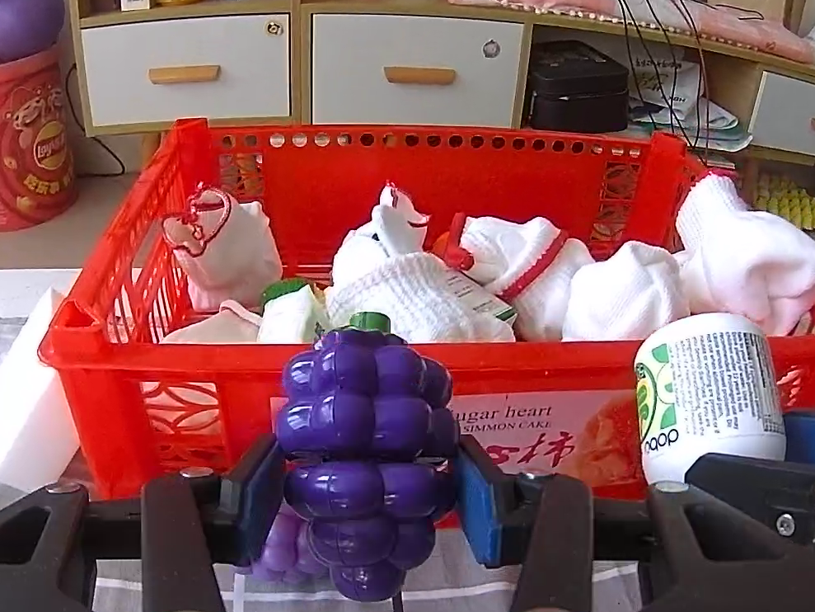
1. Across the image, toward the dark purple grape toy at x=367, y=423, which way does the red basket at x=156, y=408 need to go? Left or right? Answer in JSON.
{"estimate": "right"}
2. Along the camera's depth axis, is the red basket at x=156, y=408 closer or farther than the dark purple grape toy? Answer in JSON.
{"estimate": "farther"}
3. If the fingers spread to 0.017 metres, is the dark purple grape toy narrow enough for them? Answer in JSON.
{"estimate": false}
